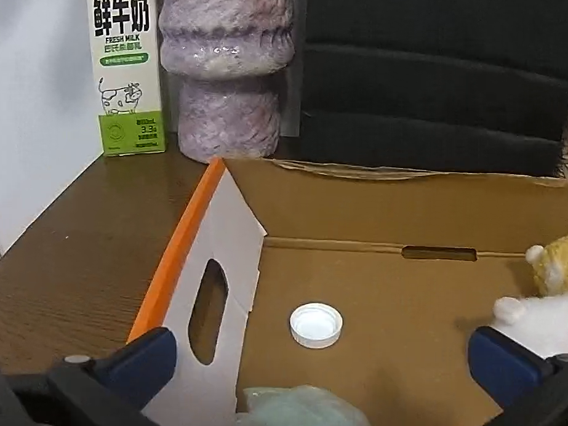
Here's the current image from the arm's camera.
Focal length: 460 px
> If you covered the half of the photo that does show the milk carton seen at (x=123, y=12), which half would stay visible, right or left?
Right.
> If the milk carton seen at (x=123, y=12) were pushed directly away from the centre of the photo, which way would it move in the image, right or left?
Left.
